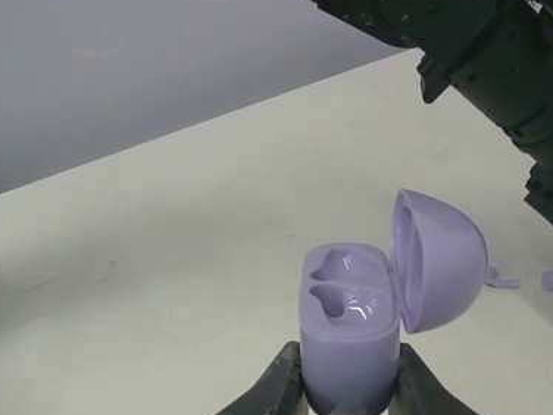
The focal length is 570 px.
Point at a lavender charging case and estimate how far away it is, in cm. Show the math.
Pixel: (352, 317)
Endpoints: (304, 382), (450, 205)
Apparent size = sqrt((450 - 304)^2 + (382 - 205)^2) = 229 px
True size ≈ 4.7 cm
Distance from the camera = focal length * true size / apparent size = 570 * 4.7 / 229 = 11.7 cm
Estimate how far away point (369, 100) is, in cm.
71.4
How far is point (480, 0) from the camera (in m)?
0.26
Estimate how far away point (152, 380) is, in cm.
41.1
